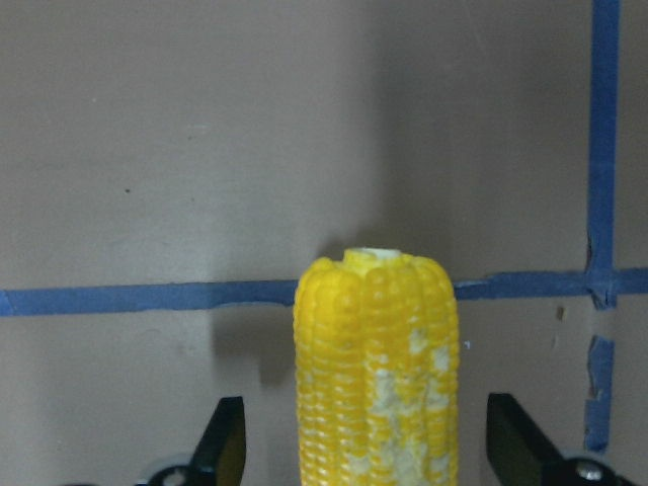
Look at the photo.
Sideways distance, fingertips to the corn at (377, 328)? Answer in millimetres. Number only. Use signs: + is right. 2
Camera-to-corn range? Answer in millimetres. Number only. 131
